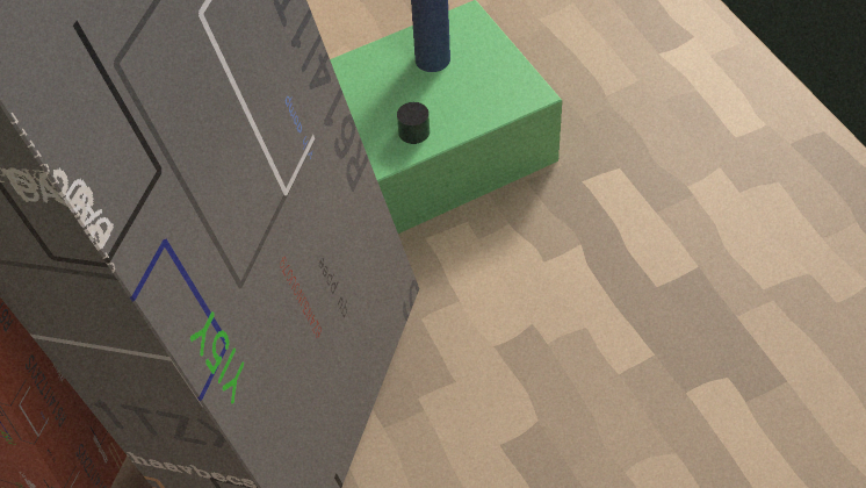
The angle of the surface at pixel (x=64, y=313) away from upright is 0 deg.
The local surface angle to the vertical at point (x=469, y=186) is 0 deg.
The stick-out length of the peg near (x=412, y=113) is 0.010 m.
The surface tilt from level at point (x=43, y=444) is 90 deg.
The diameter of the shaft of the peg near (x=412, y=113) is 0.012 m.
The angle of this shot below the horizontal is 53 deg.
